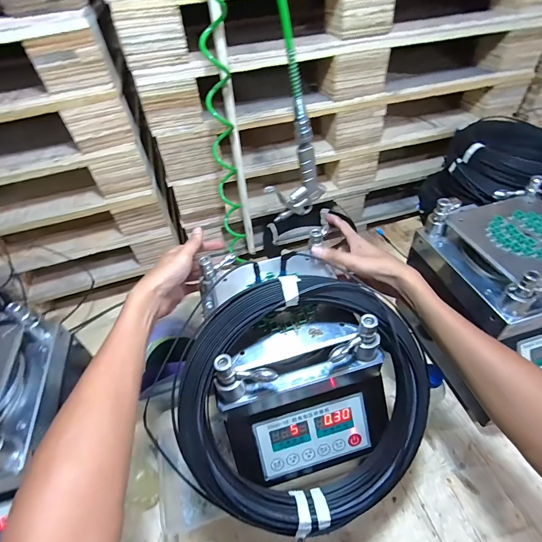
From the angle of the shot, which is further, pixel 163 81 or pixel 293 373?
pixel 163 81

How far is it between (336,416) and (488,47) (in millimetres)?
1000

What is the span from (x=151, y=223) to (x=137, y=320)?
0.587 m

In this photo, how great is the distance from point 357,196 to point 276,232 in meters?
0.269

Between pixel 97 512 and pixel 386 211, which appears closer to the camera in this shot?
pixel 97 512

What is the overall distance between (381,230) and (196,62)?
633mm

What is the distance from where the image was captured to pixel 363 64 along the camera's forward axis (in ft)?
2.442

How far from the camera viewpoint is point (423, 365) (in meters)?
0.413

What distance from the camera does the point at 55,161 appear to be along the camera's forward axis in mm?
729

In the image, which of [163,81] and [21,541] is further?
[163,81]

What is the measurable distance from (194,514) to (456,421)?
0.466 m

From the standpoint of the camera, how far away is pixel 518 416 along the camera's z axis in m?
0.325

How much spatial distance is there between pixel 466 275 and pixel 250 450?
0.408 meters

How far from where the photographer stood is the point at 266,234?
94.5 cm

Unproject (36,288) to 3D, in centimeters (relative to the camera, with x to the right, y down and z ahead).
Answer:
(-72.1, 5.3, 98.7)

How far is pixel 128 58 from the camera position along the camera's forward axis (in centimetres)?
62.1

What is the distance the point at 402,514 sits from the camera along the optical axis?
0.483 m

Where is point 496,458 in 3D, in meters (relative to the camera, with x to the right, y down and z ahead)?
(0.369, 0.306, 0.525)

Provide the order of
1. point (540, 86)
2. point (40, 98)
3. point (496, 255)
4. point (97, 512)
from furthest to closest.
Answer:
point (540, 86), point (40, 98), point (496, 255), point (97, 512)

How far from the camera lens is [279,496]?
41.1 centimetres

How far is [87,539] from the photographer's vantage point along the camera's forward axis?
21.7cm

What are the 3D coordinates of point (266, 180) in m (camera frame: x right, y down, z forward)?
(-0.015, -0.289, 1.025)

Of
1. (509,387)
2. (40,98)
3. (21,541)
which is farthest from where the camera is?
(40,98)
